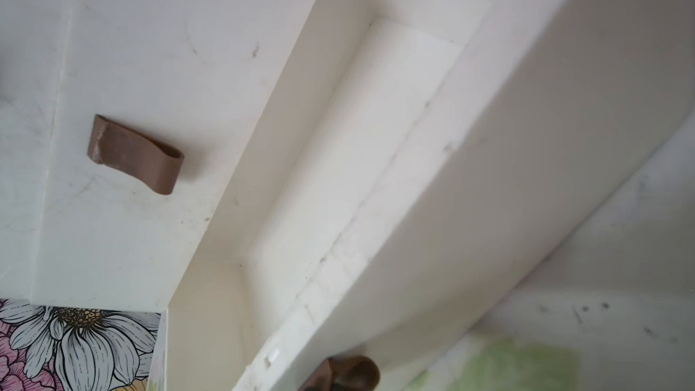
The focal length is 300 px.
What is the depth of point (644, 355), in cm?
8.3
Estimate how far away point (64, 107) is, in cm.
11.4
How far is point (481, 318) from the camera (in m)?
0.12
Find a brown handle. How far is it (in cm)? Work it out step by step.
Pixel: (120, 147)
Edges: (125, 172), (142, 134)
Size in pixels = sqrt((142 - 125)^2 + (172 - 134)^2) = 42 px
True size ≈ 1.8 cm
Distance from the camera = focal length * true size / size in pixels = 300 * 1.8 / 42 = 12.9 cm
